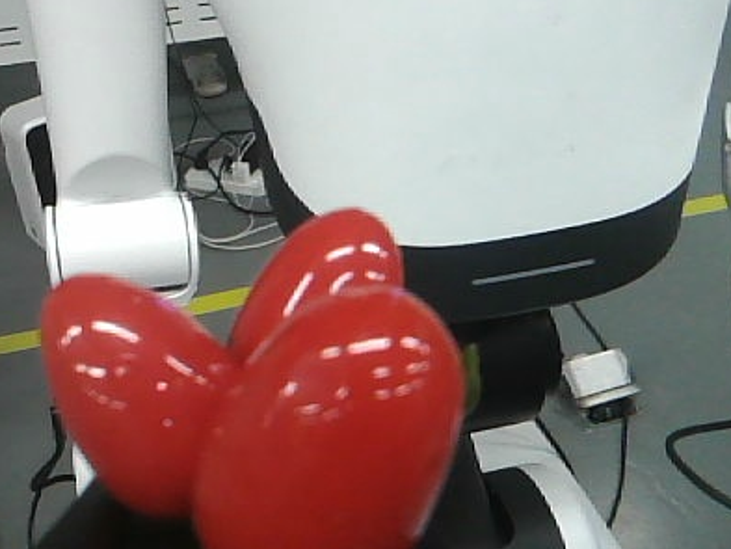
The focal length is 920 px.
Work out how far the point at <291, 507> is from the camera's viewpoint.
80 millimetres

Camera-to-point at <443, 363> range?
82 millimetres

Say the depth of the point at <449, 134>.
499 millimetres

